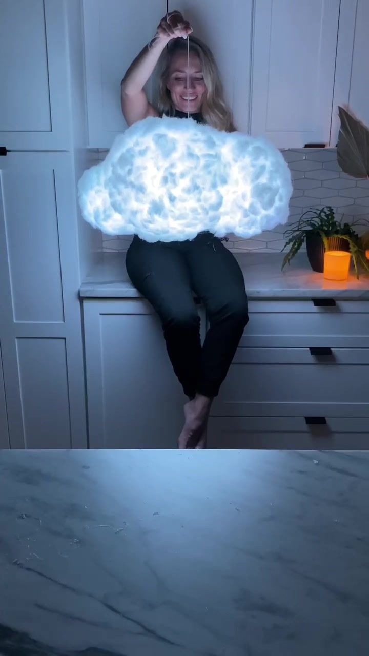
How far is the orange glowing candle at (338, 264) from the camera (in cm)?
218.6
